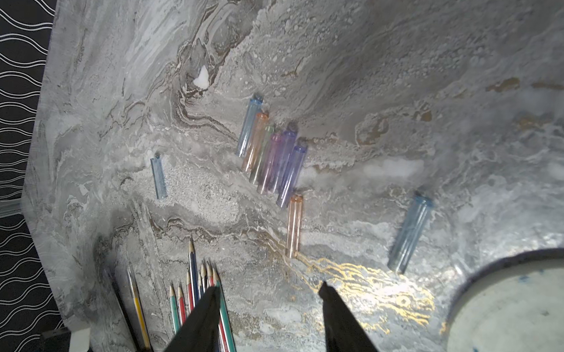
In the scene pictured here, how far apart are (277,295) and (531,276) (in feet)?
0.55

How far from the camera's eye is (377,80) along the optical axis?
142mm

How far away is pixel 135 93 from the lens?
27.2cm

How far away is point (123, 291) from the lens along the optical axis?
1.231ft

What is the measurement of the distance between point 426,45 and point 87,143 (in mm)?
463

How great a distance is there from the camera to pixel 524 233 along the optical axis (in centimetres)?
12.1

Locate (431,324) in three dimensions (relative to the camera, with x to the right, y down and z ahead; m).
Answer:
(0.095, 0.088, 0.150)

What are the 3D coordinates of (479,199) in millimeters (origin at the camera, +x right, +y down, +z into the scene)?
(107, 12, 128)

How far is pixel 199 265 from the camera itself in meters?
0.26

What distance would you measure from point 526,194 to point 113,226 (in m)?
0.47

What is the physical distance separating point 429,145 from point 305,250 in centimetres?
11.2

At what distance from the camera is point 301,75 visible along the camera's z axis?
0.17 metres

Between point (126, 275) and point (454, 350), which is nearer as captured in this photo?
point (454, 350)

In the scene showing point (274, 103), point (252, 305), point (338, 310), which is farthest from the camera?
point (252, 305)

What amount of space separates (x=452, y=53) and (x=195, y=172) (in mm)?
225

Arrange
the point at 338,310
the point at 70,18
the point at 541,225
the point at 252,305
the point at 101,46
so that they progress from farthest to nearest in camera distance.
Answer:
1. the point at 70,18
2. the point at 101,46
3. the point at 252,305
4. the point at 541,225
5. the point at 338,310

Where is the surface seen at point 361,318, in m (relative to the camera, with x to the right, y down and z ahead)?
(0.059, 0.099, 0.173)

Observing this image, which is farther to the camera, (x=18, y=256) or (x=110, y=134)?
(x=18, y=256)

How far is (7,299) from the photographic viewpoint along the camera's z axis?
1.980ft

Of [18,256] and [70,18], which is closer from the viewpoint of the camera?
[70,18]

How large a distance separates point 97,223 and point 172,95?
30.0 centimetres

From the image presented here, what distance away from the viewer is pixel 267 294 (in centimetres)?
21.6

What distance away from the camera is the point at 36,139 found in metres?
0.49
